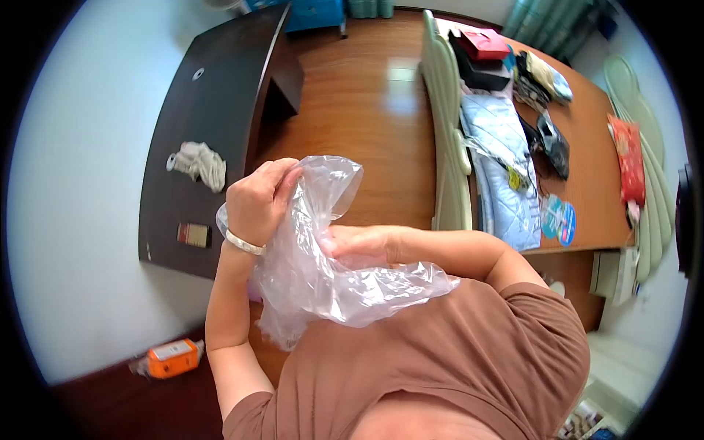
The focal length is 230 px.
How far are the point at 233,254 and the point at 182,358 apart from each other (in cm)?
103.7

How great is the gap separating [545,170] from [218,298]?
1.37 m

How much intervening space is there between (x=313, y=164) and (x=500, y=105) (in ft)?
3.22

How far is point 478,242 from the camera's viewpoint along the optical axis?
0.998 ft

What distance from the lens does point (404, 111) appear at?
1737 mm

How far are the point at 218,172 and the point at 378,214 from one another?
90.9 centimetres

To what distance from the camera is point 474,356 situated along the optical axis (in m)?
0.16

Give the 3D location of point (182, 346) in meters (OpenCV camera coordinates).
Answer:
(-0.858, 0.630, 0.754)

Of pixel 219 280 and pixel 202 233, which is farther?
pixel 202 233

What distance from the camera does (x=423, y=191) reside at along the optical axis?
52.74 inches

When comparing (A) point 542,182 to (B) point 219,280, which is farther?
(A) point 542,182

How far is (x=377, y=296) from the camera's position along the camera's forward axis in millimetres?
189

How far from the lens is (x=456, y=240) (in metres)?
0.31

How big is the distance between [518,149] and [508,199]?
0.24 metres

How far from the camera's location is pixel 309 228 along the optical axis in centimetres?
23.8

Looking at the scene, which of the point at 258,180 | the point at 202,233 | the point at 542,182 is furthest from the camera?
the point at 542,182

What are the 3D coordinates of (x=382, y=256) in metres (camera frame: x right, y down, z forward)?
(0.043, 0.049, 0.316)

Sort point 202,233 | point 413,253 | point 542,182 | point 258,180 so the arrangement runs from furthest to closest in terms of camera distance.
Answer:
1. point 542,182
2. point 202,233
3. point 413,253
4. point 258,180

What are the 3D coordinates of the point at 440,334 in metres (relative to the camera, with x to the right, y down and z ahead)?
(0.091, 0.117, 0.199)

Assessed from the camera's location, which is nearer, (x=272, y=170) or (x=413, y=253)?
(x=272, y=170)

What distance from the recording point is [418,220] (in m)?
1.31

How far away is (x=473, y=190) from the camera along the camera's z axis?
33.00 inches

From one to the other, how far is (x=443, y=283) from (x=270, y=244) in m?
0.22
